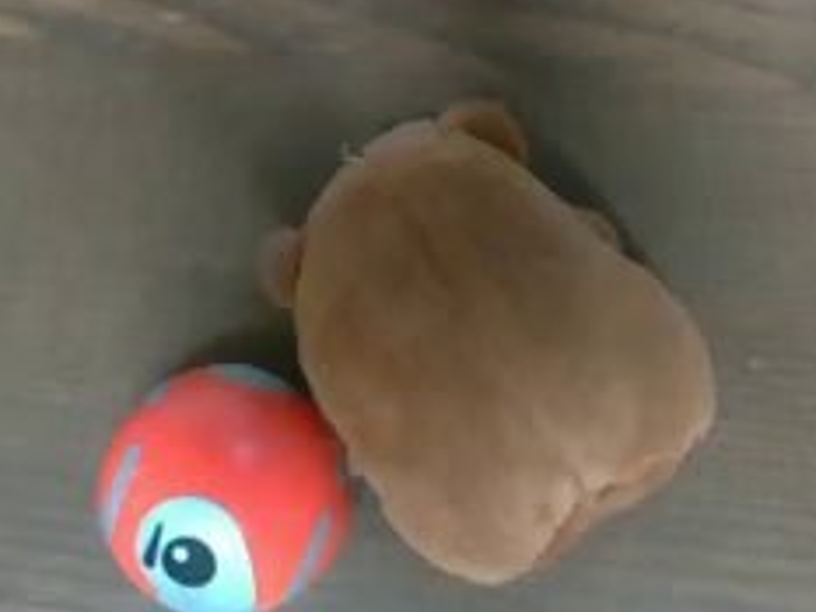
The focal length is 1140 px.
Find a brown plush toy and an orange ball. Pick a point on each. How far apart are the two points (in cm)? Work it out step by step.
Brown plush toy: at (506, 365), depth ~ 22.8 cm
Orange ball: at (225, 505), depth ~ 24.5 cm
Gap in the image plane ~ 6.7 cm
Depth gap = 24.5 - 22.8 = 1.7 cm
Distance = sqrt(gap in the image plane**2 + depth gap**2) = sqrt(6.7**2 + 1.7**2) = 6.9 cm
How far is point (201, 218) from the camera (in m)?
0.32
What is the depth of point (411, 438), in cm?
23.4
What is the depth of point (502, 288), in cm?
23.1
